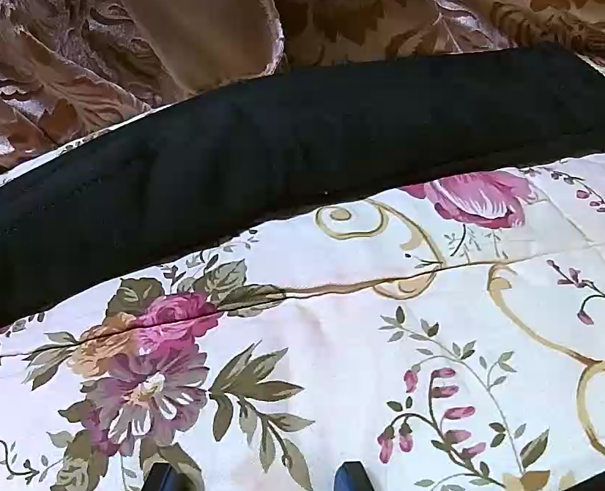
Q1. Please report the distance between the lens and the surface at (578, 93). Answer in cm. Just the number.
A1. 24.6

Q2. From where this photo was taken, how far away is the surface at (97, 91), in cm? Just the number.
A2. 35.2

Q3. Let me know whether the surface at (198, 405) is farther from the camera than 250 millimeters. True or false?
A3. false

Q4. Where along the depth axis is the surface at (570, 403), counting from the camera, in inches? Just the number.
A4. 4.4

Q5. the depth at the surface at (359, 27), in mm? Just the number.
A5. 388

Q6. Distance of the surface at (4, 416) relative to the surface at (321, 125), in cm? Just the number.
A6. 19.6

